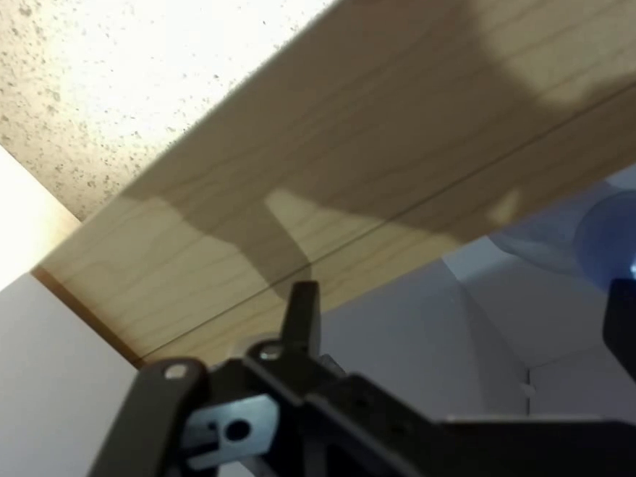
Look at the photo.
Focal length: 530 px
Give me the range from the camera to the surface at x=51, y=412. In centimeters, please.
18.4 cm
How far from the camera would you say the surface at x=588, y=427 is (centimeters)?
9.0 cm
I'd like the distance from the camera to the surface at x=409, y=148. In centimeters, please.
13.4 cm
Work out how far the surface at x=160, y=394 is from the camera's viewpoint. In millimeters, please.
102 mm
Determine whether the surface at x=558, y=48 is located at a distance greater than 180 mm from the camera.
no
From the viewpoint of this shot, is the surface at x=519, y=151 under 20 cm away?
yes
